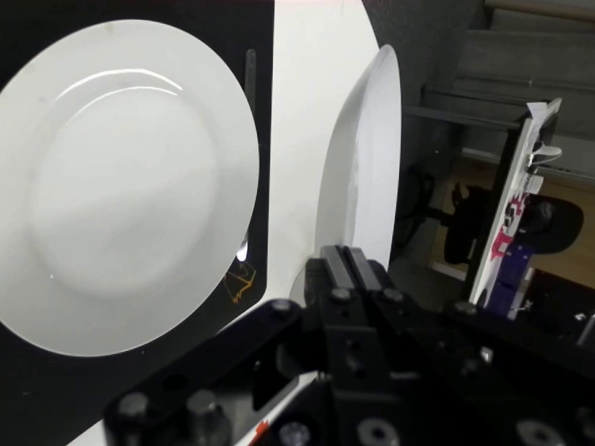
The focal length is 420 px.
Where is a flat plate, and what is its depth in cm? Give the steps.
Pixel: (113, 188)
Opposite edges: (31, 343), (186, 32)
Apparent span = sqrt((186 - 31)**2 + (343 - 32)**2) = 347 px
Physical span ~ 22.9 cm
Distance from the camera = focal length * physical span / apparent span = 420 * 22.9 / 347 = 27.7 cm
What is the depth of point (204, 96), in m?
0.33
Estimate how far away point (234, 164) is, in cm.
37.8
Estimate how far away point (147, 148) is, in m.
0.32
